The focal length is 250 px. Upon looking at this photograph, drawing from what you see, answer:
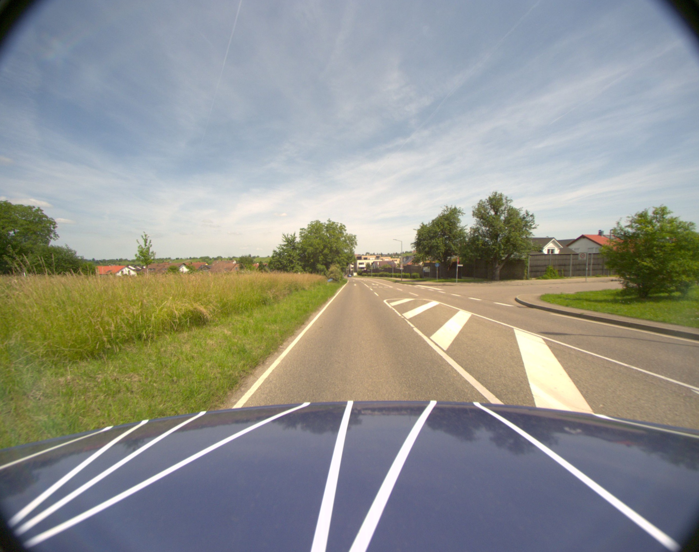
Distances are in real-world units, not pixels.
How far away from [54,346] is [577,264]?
44260mm

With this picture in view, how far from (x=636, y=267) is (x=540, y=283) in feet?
61.5

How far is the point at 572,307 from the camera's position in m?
10.7

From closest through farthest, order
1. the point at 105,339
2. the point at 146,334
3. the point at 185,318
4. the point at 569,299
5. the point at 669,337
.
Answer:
the point at 105,339 → the point at 146,334 → the point at 185,318 → the point at 669,337 → the point at 569,299

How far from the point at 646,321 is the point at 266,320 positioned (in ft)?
40.2

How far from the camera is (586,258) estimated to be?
2854 centimetres

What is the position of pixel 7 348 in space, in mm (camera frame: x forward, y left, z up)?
(3128, 4372, -882)

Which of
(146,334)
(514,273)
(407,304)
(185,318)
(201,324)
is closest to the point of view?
(146,334)

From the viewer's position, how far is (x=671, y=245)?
430 inches

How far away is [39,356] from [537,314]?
1370 cm

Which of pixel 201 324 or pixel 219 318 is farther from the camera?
pixel 219 318

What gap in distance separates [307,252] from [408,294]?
28709 millimetres

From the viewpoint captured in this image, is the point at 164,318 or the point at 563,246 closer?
the point at 164,318

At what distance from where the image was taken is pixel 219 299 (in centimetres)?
680

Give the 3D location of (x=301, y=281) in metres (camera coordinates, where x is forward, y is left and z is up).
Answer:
(18.06, 3.61, -0.21)

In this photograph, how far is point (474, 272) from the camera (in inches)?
1585

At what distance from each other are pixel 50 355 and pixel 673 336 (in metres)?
12.0

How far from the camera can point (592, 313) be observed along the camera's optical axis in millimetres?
9572

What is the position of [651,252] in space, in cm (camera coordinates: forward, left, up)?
(1093, -1340, 114)

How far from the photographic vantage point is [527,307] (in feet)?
39.2

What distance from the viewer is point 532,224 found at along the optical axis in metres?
29.9

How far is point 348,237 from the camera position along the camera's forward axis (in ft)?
164

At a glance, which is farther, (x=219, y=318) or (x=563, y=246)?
(x=563, y=246)
